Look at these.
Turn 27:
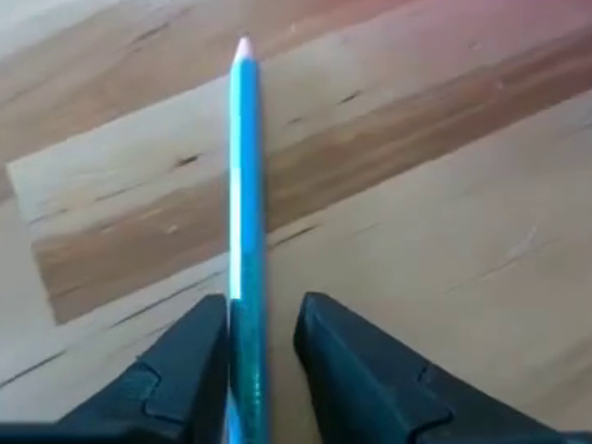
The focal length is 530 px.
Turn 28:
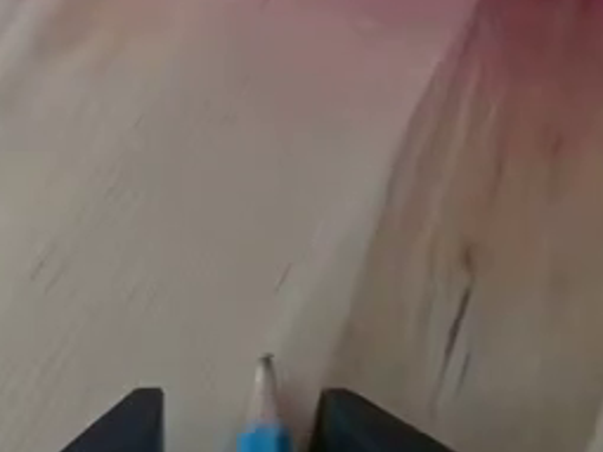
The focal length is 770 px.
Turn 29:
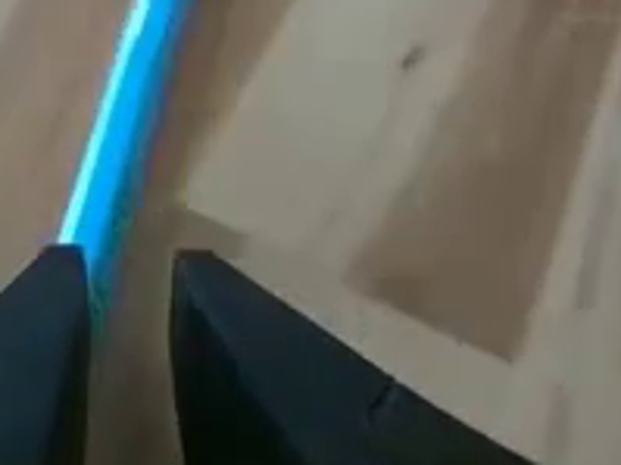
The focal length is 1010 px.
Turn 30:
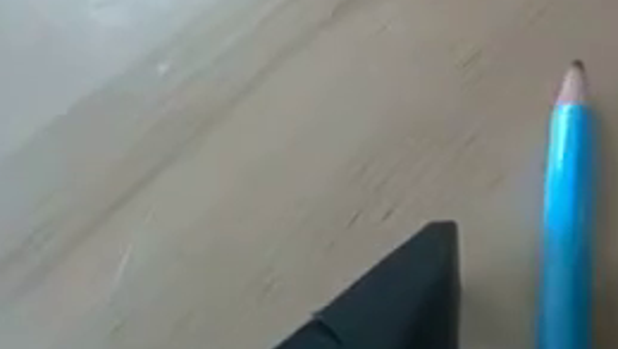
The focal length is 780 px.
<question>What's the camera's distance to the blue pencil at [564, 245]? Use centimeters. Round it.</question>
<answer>10</answer>
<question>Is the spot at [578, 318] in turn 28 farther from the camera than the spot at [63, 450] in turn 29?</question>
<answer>Yes</answer>
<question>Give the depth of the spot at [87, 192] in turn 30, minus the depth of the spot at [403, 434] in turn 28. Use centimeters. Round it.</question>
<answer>3</answer>
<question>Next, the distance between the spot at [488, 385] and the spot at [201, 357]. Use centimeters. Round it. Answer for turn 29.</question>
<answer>4</answer>
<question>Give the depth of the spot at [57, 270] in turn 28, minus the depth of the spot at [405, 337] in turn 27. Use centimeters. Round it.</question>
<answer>3</answer>
